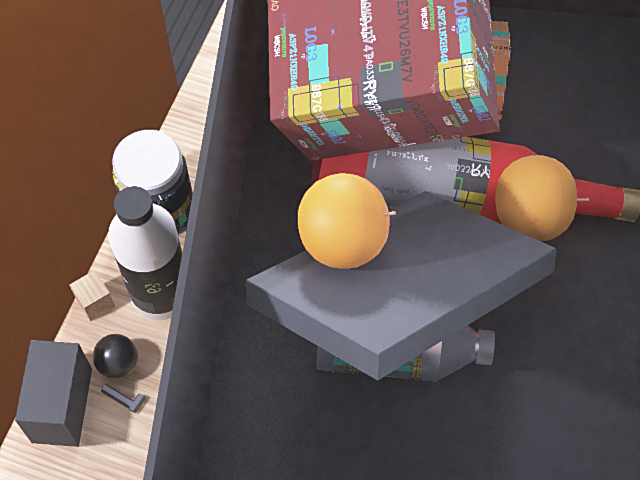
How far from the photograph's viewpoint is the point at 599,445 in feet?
3.562

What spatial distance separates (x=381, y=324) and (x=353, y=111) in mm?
180

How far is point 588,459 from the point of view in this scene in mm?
1080

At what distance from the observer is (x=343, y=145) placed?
1.066m

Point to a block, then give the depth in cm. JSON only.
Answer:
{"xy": [92, 295], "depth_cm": 112.3}

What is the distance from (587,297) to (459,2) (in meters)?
0.320

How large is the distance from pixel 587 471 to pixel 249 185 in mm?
409

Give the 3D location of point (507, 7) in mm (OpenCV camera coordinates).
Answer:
(193, -239, 1291)

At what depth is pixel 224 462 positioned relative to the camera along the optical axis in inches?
42.66

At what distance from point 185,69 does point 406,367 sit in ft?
4.401

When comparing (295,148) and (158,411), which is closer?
(158,411)

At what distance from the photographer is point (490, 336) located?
42.54 inches

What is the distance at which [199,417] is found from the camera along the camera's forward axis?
3.467 feet

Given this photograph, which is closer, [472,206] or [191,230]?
[191,230]

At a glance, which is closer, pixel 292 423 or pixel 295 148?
pixel 292 423

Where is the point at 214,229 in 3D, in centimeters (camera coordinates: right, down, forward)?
(-8.8, -0.9, 104.3)

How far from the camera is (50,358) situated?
41.82 inches

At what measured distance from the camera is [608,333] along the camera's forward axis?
1132 mm

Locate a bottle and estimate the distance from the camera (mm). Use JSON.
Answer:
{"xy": [146, 252], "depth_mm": 1029}
